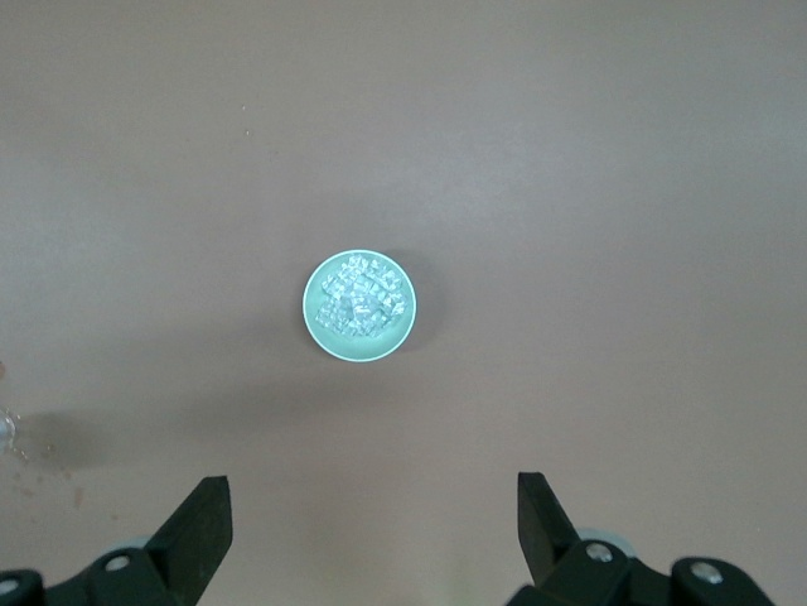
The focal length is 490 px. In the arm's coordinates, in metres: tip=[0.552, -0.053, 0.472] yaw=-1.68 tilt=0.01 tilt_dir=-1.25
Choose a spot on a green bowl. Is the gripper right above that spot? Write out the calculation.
Green bowl: pixel (348, 347)
Where the gripper would land: (391, 313)
Error right in the picture ≈ -0.054 m
Error up in the picture ≈ -0.042 m
Picture right, in the arm's axes = (cos(yaw), sin(yaw)) = (cos(-1.68), sin(-1.68)) = (-0.109, -0.994)
Picture up, in the arm's axes = (-sin(yaw), cos(yaw)) = (0.994, -0.109)
Move = error right · picture right + error up · picture up = -0.054 · (-0.109, -0.994) + (-0.042) · (0.994, -0.109) = (-0.036, 0.058) m
New position = tip + move = (0.552, -0.053) + (-0.036, 0.058) = (0.516, 0.005) m
Distance to move = √((-0.036)² + 0.058²) = 0.068 m
Lined up (within 0.02 m)? 0.068 ≥ 0.02, so no
